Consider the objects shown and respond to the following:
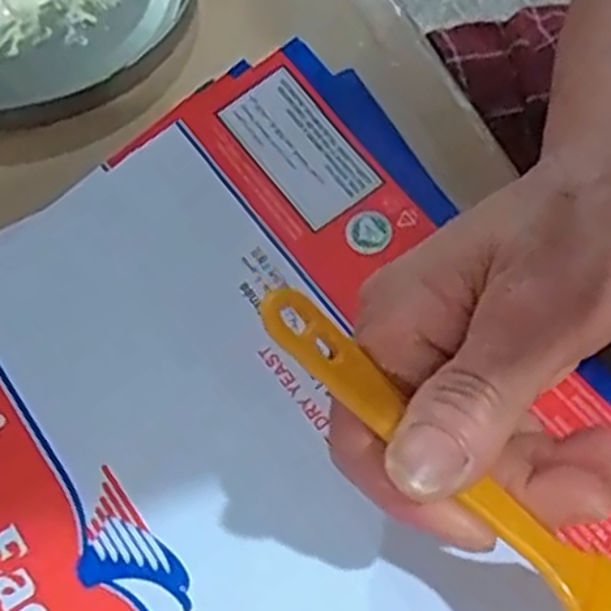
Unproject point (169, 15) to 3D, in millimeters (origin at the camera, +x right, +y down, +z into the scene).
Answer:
(-63, -135, 399)

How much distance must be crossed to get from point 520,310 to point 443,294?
0.018 m

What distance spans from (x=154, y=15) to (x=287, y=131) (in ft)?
0.466

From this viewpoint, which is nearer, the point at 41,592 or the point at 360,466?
the point at 360,466

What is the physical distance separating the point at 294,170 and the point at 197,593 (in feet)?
0.473

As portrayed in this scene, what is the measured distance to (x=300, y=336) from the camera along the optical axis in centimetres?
19.1

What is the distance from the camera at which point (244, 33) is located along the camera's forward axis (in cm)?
40.8

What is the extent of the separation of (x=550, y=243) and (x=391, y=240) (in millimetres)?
92

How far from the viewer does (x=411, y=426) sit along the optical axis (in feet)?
0.605

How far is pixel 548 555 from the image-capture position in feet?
0.644

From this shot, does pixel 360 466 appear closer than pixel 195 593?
Yes

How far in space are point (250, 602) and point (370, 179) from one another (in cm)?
14.5

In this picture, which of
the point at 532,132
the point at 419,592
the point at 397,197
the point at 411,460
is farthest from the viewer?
the point at 532,132

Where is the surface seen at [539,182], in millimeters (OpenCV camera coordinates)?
(62, -32, 224)

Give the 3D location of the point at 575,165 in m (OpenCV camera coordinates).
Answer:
(0.072, -0.037, 0.226)

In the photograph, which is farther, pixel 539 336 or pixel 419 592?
pixel 419 592

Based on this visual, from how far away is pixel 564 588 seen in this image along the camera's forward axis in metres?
0.193

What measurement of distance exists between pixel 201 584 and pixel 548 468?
104 millimetres

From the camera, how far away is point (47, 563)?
24.4cm

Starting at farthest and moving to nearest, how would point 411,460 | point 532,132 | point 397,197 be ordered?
point 532,132
point 397,197
point 411,460

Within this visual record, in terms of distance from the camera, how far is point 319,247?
28.4 centimetres

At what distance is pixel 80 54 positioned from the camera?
0.385 m

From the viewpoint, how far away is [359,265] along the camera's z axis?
28.2 centimetres
